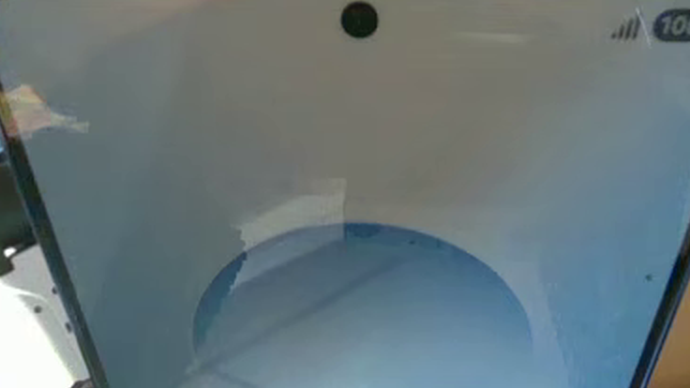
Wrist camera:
- how far between the surface at x=689, y=111 and the surface at x=8, y=75
Answer in a sentence.
- Between the surface at x=689, y=111 and the surface at x=8, y=75, the distance is 6.8 centimeters.
- Of the surface at x=593, y=231 and the surface at x=670, y=370, which lies nearer to the camera? Answer in a sentence.
- Of the surface at x=593, y=231 and the surface at x=670, y=370, nearest the camera position is the surface at x=593, y=231.
- Need depth of the surface at x=8, y=75 from the camera. Answer in a sentence.
- From the viewpoint of this photo, the surface at x=8, y=75 is 6.3 centimeters away.
- I want to know how far the surface at x=668, y=225 is from the camera. Answer in a sentence.
- From where the picture was taken, the surface at x=668, y=225 is about 6.5 centimeters away.
- Say whether the surface at x=563, y=312 is located less than 20 centimeters from the camera that shot this. Answer yes or no.
- yes
- How far off is the surface at x=647, y=250 from whoever took this picture? Answer in a sentence.
- The z-distance from the camera to the surface at x=647, y=250 is 6.7 centimeters.
- So how far is the surface at x=593, y=231 from the surface at x=668, y=225? Answer in a sentence.
- Between the surface at x=593, y=231 and the surface at x=668, y=225, the distance is 0.8 centimeters.
- Range to the surface at x=689, y=111? Answer in a sentence.
- The surface at x=689, y=111 has a depth from the camera of 5.8 centimeters.
